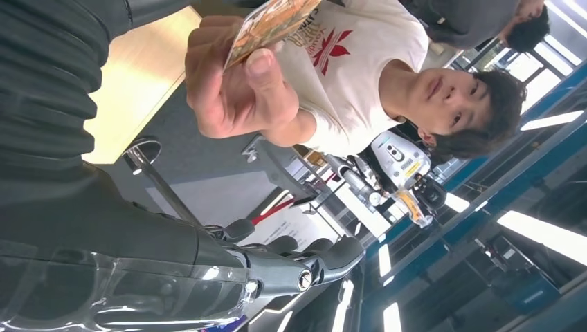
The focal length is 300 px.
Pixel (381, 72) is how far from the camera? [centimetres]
79.9 cm
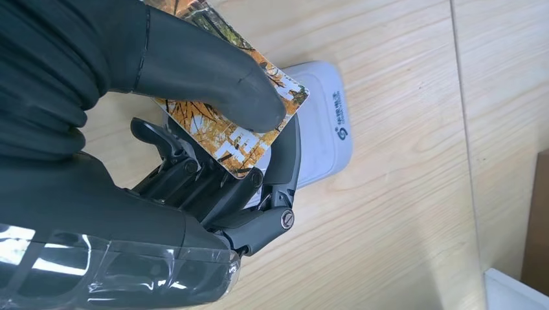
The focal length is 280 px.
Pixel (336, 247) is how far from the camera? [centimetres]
26.4 cm
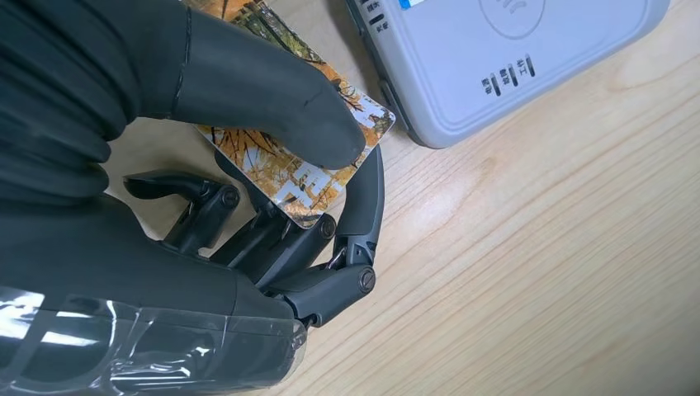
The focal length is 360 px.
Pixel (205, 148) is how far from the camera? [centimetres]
17.3 cm
